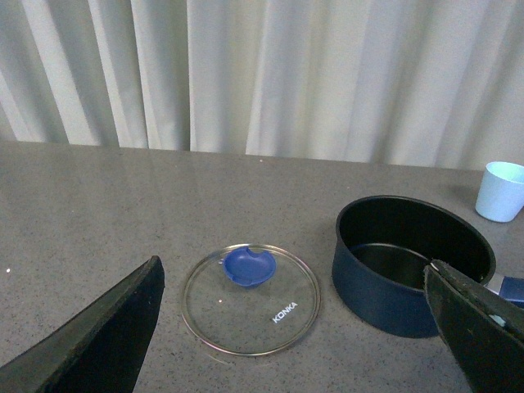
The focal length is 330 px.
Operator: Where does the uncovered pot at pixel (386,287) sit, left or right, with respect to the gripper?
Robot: Confirmed: right.
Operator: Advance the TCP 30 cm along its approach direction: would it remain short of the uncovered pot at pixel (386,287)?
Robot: no
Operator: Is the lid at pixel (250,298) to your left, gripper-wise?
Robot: yes
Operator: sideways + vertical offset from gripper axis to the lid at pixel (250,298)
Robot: The gripper should go 0.022 m left and 0.232 m down.
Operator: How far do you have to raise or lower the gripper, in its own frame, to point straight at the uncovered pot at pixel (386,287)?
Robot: Move the gripper 0.165 m down.
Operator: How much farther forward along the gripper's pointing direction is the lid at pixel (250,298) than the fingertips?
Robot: Around 0.208 m to go.
